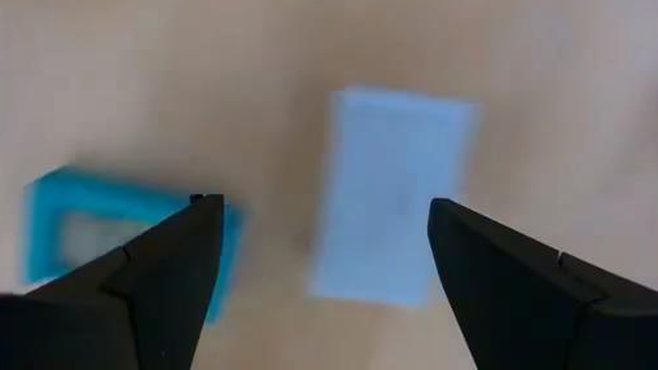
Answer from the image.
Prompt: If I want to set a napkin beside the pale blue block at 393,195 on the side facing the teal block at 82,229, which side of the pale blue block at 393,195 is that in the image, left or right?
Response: left

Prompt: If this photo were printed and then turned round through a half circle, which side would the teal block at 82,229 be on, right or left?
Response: right

